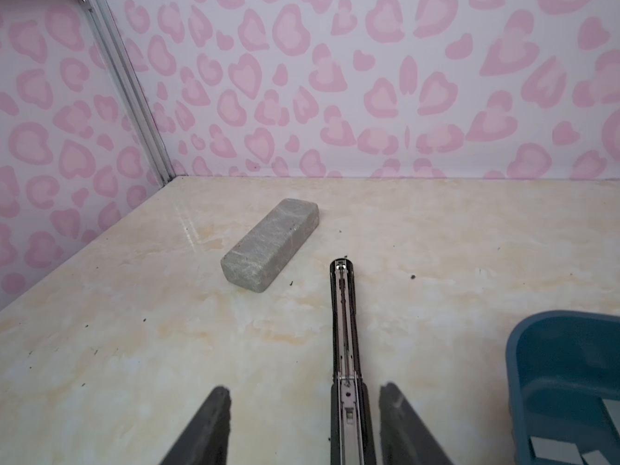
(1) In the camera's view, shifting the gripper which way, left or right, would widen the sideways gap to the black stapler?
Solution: left
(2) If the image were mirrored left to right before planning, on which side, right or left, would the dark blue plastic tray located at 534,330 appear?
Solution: left
